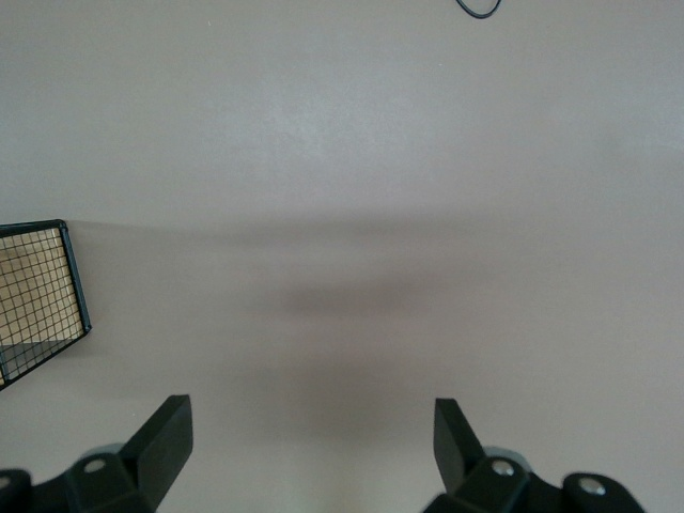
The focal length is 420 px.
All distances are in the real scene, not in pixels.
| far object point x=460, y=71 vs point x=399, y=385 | point x=399, y=385 |
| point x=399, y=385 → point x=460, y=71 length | 0.428 metres |
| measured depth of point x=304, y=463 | 0.621 metres |
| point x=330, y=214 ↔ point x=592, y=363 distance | 0.435 metres |
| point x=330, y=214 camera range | 0.540 metres |
